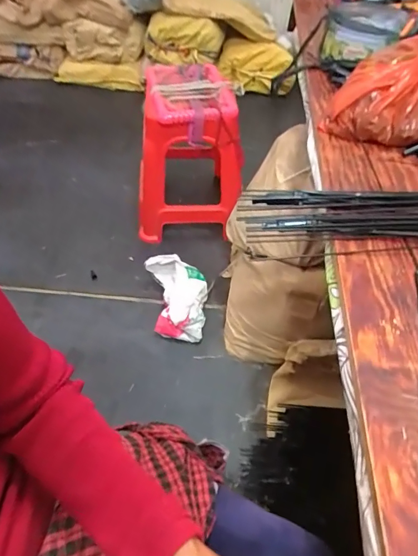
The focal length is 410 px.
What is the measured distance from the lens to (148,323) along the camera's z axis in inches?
51.24

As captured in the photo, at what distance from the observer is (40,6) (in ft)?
6.83

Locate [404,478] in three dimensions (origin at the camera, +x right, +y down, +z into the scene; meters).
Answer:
(0.171, 0.176, 0.358)

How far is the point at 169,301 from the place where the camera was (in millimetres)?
1311

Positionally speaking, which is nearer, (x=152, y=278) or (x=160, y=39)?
(x=152, y=278)

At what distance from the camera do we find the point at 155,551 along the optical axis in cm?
29.3

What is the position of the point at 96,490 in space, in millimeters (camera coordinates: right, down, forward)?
(-89, 169, 326)

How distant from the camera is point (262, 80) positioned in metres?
2.26

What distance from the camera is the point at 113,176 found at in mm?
1744

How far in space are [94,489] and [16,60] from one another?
2.57 meters

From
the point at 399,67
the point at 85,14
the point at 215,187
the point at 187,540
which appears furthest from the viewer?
the point at 85,14

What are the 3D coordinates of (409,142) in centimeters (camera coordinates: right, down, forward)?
(32.9, -22.3, 67.3)

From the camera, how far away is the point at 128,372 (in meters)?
1.21

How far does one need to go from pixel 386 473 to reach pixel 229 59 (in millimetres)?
2384

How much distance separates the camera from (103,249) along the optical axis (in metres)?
1.61

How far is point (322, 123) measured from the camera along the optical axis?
2.353ft

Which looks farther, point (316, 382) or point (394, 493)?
point (316, 382)

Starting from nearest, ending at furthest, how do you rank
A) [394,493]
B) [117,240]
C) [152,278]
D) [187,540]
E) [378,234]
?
[187,540] < [394,493] < [378,234] < [152,278] < [117,240]

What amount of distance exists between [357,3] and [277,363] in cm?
96.7

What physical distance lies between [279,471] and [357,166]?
724 millimetres

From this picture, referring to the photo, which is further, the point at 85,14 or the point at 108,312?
the point at 85,14

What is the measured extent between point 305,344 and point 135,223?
0.85 meters

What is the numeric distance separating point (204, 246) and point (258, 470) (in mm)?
878
